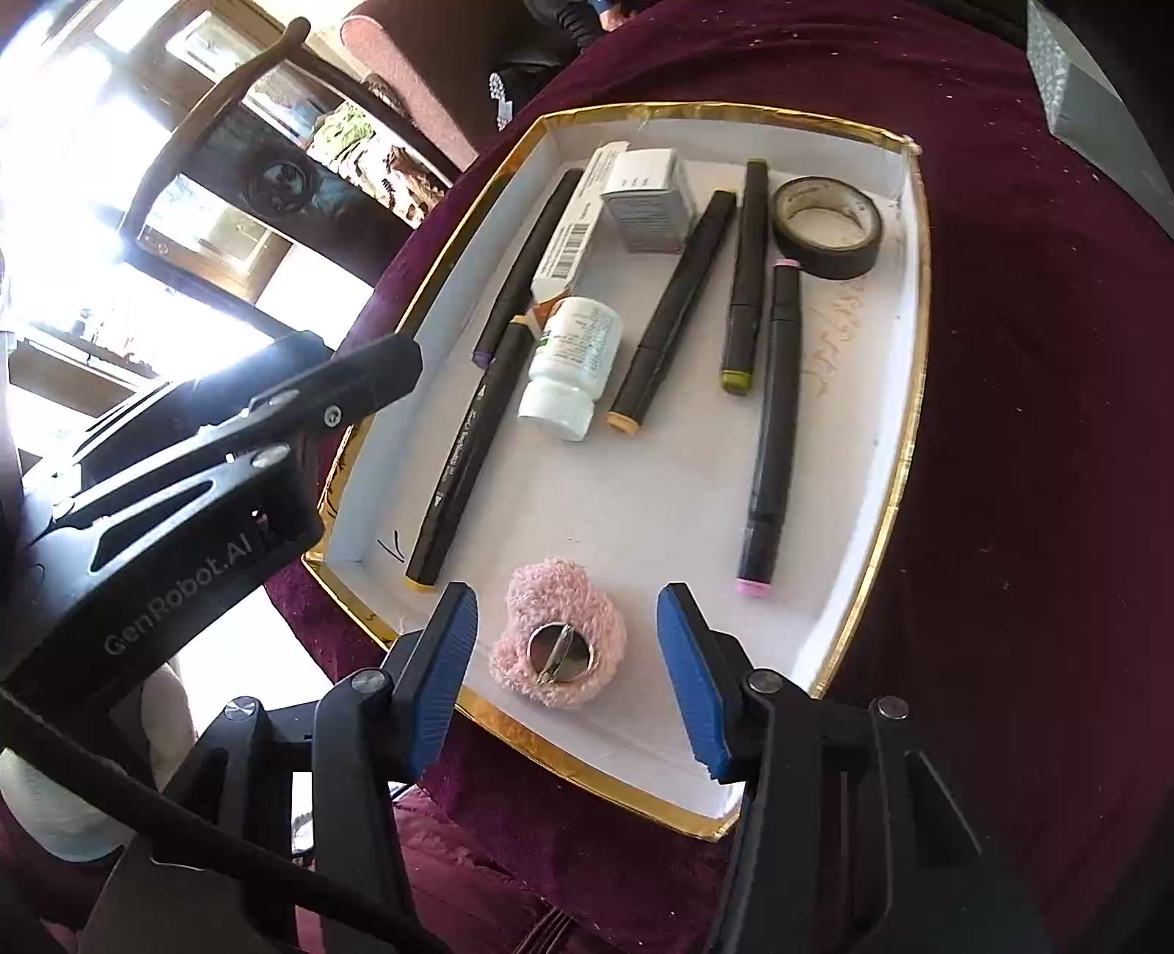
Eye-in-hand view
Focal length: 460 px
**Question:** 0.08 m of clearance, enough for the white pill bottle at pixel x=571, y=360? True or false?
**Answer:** true

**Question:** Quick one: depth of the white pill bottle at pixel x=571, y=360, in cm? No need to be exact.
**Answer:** 17 cm

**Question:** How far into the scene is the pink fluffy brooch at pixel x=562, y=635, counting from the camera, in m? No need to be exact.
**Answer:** 0.15 m

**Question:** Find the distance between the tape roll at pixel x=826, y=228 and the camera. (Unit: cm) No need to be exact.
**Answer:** 16 cm

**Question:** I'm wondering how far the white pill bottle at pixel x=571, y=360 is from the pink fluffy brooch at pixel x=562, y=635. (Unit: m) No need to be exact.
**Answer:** 0.10 m

